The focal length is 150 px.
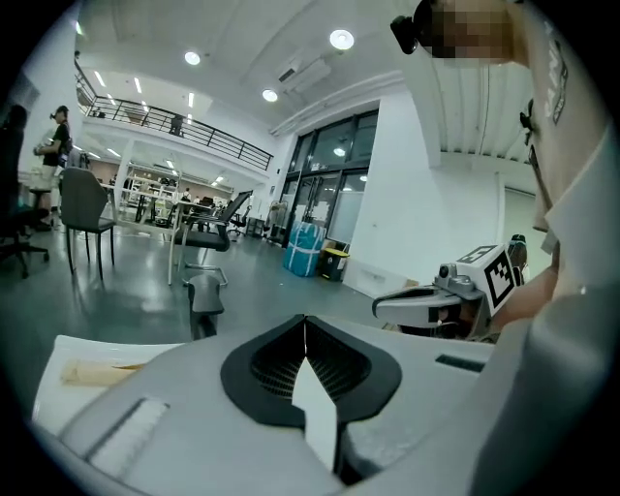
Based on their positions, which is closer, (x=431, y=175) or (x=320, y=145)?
(x=431, y=175)

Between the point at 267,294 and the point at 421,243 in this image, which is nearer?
the point at 267,294

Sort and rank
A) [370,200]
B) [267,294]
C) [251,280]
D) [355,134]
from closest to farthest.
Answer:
[267,294]
[251,280]
[370,200]
[355,134]

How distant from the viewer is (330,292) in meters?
2.134

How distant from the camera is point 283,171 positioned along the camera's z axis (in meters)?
5.219

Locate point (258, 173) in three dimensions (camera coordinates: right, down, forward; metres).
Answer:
(-2.005, -2.902, 5.477)

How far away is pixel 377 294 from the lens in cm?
221.1

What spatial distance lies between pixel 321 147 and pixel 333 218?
8.822 ft

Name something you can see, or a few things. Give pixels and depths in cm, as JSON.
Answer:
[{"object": "faucet", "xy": [204, 295], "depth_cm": 13.9}]

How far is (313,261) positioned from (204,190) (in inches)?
315.80

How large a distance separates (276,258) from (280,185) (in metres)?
3.279

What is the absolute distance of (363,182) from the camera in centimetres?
320.0

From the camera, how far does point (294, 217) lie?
4.830 metres

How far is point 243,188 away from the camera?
712.4 centimetres

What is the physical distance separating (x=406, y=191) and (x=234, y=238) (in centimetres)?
444.8

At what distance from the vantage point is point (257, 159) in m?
5.467

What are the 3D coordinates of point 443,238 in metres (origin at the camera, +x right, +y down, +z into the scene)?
(2.034, -0.090, 1.728)

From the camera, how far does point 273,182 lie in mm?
5418
